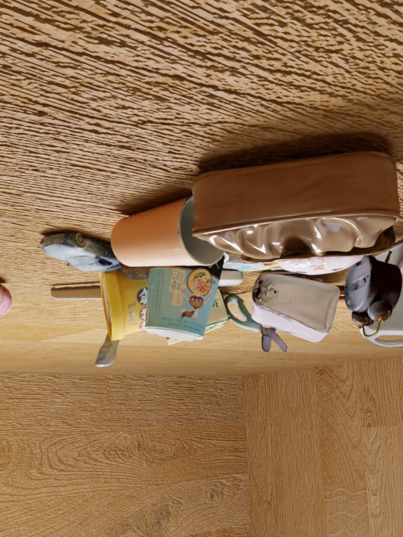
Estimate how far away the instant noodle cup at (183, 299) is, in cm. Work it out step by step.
Edges: (183, 266), (183, 340)
True size: about 9.9 cm
Size in the image = 340 - 266 = 74 px
Focal length: about 720 px
Distance from the camera = focal length * true size / size in the image = 720 * 9.9 / 74 = 96.3 cm
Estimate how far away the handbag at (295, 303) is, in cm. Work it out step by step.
Edges: (252, 294), (335, 315)
True size: about 14.9 cm
Size in the image = sqrt((335 - 252)^2 + (315 - 294)^2) = 86 px
Distance from the camera = focal length * true size / size in the image = 720 * 14.9 / 86 = 124.7 cm
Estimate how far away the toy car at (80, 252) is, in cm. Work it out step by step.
Edges: (42, 237), (121, 267)
True size: about 10.9 cm
Size in the image = sqrt((121 - 42)^2 + (267 - 237)^2) = 85 px
Distance from the camera = focal length * true size / size in the image = 720 * 10.9 / 85 = 92.3 cm
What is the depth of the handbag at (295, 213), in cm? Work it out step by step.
Edges: (193, 213), (399, 201)
True size: about 20.2 cm
Size in the image = sqrt((399 - 193)^2 + (213 - 201)^2) = 206 px
Distance from the camera = focal length * true size / size in the image = 720 * 20.2 / 206 = 70.6 cm
